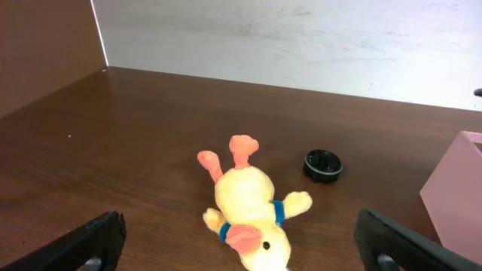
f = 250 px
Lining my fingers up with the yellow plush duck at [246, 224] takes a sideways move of 0.5 cm to the right.
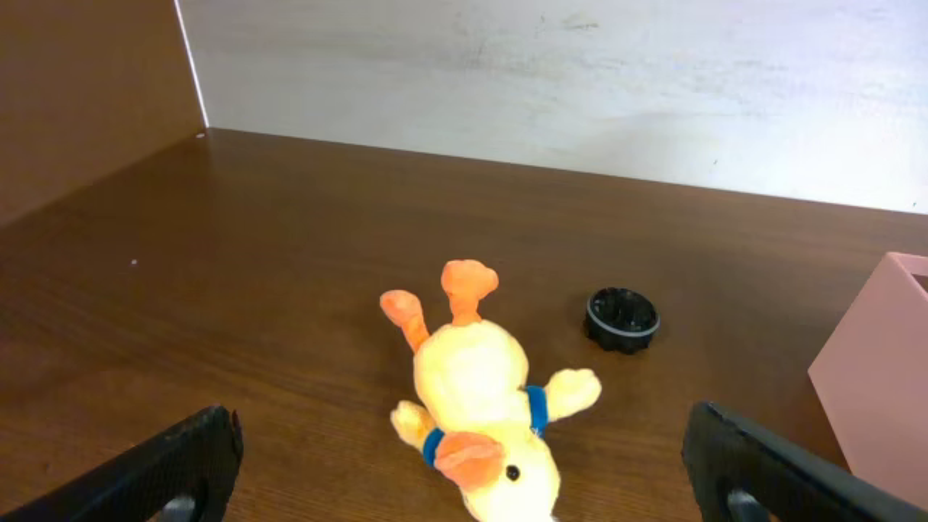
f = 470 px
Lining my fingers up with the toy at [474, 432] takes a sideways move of 0.5 cm to the right.
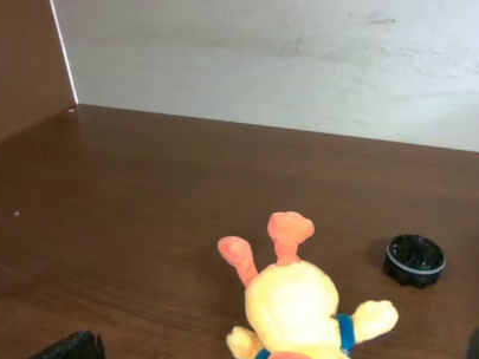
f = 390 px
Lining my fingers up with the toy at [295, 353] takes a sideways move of 0.5 cm to the right.
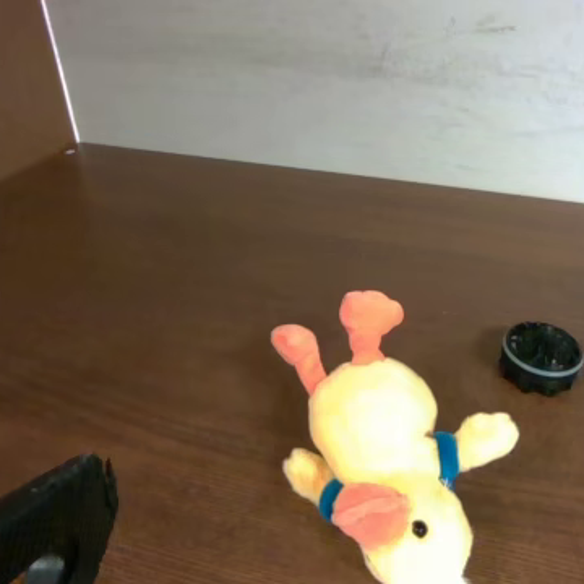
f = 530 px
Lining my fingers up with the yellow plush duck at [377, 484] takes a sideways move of 0.5 cm to the right.
